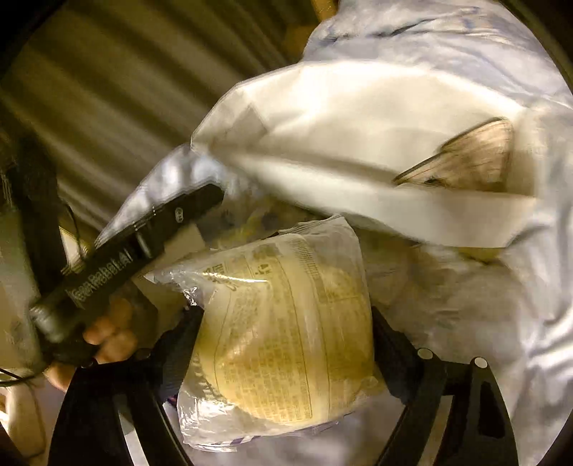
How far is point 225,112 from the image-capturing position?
9.05 inches

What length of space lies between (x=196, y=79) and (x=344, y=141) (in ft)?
3.20

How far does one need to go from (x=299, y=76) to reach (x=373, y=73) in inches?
3.60

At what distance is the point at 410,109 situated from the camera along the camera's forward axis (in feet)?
0.48

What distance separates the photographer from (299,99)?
8.88 inches

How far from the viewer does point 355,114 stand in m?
0.20

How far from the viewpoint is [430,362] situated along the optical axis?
59mm

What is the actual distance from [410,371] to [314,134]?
264 millimetres

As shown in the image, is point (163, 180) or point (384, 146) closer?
point (384, 146)

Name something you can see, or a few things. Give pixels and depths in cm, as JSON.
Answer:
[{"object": "box", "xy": [358, 143], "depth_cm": 20.8}]

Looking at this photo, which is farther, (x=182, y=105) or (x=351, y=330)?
(x=182, y=105)

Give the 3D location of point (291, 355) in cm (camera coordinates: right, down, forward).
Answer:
(0.3, 4.4, 8.3)

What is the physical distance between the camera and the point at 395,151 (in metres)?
0.18

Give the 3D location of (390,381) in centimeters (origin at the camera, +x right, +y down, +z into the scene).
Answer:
(4.2, 5.2, 6.8)

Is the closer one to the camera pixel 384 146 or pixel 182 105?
pixel 384 146

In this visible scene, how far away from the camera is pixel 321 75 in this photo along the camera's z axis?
17.9 centimetres

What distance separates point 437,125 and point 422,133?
2.0 centimetres

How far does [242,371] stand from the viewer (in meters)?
0.08
